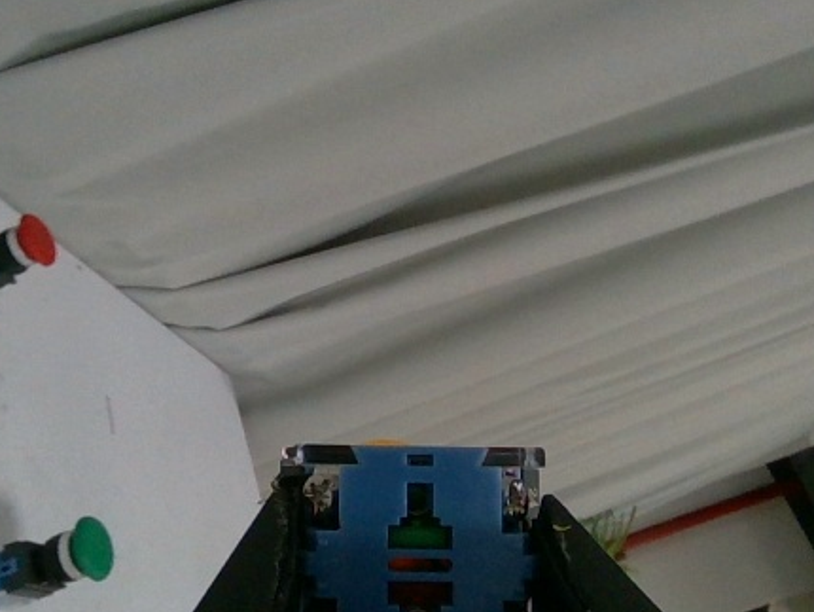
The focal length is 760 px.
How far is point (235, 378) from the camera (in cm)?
101.4
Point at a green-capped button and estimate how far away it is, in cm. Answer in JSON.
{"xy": [89, 542], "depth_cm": 43.1}
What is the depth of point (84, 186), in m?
0.618
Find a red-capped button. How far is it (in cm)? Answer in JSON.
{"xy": [35, 237], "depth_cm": 49.9}
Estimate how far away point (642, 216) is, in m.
0.842
